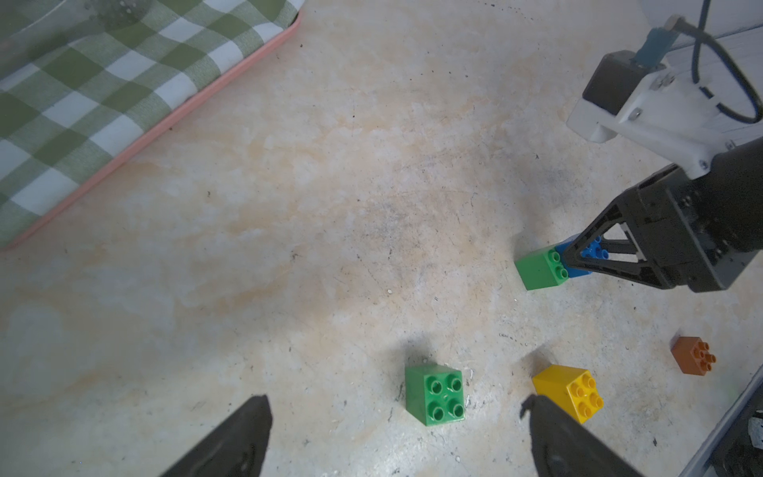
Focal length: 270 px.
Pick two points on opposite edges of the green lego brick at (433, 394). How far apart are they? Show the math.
Real size ≈ 4.4 cm
Edge pixels: (406, 397), (463, 392)
Size in the image = sqrt((463 - 406)^2 + (397 - 392)^2) = 57 px
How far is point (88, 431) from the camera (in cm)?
15.6
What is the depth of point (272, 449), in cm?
18.2
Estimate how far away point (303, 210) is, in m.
0.22
